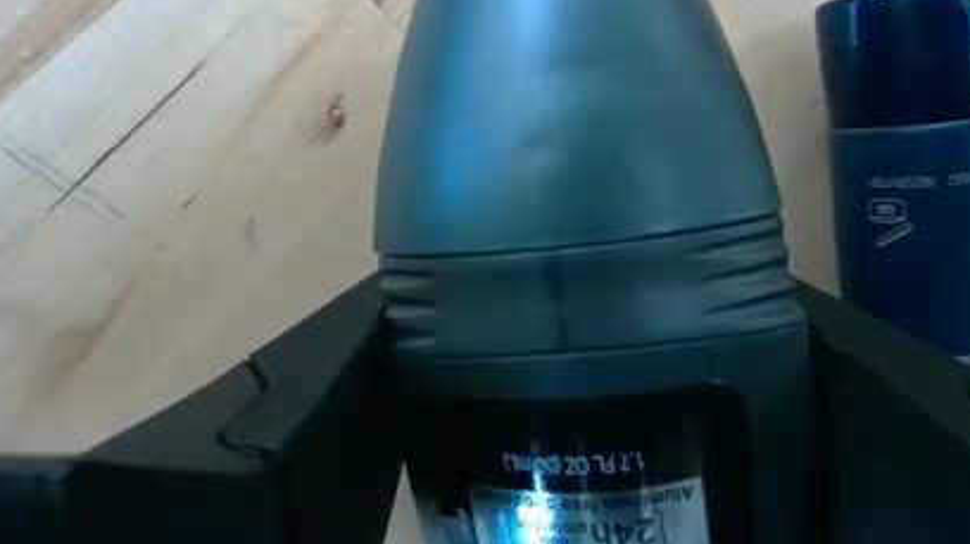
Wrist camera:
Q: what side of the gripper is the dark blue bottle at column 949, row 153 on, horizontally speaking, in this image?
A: right
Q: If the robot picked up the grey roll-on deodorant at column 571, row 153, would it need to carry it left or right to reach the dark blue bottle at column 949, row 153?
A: right
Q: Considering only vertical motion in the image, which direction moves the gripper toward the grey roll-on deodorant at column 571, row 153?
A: up
